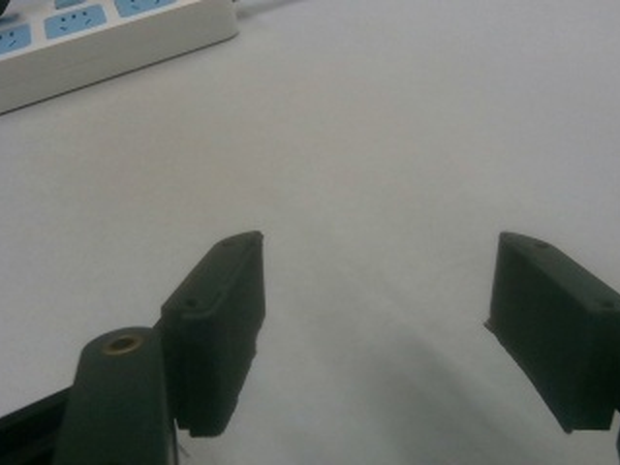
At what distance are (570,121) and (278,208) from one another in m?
0.167

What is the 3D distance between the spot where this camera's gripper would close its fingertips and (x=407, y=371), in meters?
0.064

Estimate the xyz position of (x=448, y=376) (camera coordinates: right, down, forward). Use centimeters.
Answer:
(5.0, 5.2, 14.9)

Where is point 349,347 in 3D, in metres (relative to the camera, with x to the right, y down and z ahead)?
(0.016, 0.044, 0.162)

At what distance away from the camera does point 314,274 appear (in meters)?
0.184

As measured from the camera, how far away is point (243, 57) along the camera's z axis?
0.305m

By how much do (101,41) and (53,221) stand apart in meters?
0.140

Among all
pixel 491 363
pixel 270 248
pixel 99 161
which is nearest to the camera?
pixel 491 363

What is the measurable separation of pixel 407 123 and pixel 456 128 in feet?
0.089

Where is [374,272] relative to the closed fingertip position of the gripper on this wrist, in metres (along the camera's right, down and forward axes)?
(0.011, 0.011, 0.069)

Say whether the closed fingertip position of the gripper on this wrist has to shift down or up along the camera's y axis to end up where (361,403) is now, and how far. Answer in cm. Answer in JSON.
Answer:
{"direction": "down", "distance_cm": 5.5}

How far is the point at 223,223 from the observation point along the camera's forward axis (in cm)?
21.0

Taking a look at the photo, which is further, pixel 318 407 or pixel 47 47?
pixel 47 47

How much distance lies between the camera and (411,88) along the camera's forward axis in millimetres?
256

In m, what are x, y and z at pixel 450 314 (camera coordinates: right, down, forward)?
(0.056, 0.033, 0.163)

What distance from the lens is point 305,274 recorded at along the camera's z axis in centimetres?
18.5

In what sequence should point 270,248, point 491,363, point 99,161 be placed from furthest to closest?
point 99,161
point 270,248
point 491,363

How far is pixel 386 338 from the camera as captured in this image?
162 mm

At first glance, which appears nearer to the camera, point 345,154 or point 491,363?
point 491,363

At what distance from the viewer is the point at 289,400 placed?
0.503ft

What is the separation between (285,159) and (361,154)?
0.135 feet

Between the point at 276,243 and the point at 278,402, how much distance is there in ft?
0.236

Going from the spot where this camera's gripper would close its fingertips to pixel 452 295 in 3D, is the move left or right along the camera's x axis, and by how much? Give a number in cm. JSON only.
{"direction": "right", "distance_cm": 4.1}

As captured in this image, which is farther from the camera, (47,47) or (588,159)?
(47,47)

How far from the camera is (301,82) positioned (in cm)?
27.5

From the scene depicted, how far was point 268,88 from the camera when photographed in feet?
0.905

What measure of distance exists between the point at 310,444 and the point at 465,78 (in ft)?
0.737
